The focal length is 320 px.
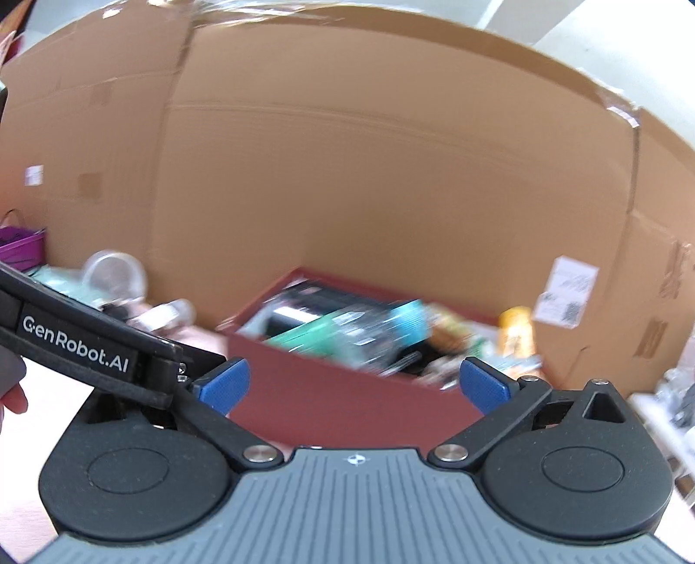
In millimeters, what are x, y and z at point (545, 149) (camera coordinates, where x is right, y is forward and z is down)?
(230, 320, -167)

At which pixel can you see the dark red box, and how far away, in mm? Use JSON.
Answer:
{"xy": [313, 391], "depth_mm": 229}

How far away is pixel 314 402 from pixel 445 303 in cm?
22.0

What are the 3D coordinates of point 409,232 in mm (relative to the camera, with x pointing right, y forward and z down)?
(61, 368, -63)

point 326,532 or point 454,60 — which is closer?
point 326,532

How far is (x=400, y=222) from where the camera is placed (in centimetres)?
36.5

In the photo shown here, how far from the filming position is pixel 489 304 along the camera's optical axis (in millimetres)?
384

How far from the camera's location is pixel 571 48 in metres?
0.78

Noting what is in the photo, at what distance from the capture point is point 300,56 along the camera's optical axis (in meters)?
0.32

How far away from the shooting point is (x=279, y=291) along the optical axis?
0.32m

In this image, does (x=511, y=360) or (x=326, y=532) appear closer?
(x=326, y=532)

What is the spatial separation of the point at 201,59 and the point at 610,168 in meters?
0.57

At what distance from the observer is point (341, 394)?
0.742 ft

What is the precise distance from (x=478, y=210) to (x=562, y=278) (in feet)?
0.49

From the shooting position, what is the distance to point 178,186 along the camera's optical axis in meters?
0.38

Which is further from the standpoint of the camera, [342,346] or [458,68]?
[458,68]

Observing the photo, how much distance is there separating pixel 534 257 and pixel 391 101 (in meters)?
0.26

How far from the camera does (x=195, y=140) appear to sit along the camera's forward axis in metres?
0.36
